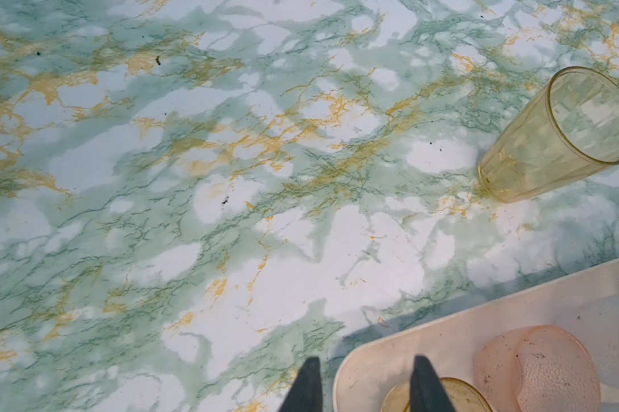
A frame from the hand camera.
[request] If this photo were cropped to just its left half, would most of the tall amber tumbler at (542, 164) survive the crop?
[reply] No.
[request] Gust hitting the tall amber tumbler on its centre-facing side: would it move right or left in the photo?
[reply] Right.
